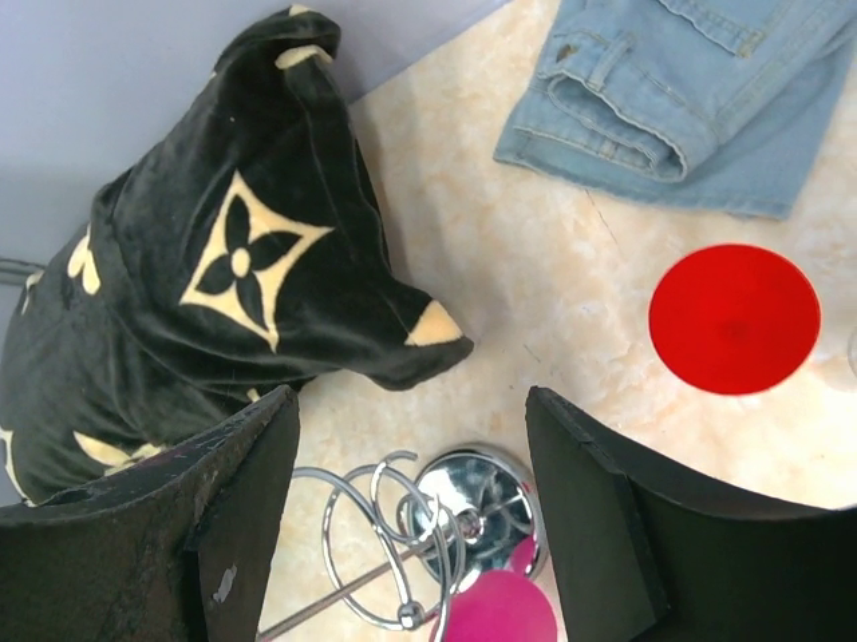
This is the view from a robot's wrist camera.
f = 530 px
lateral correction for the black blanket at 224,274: 17.2 cm to the left
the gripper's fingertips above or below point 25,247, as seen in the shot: below
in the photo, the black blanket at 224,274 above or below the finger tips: above
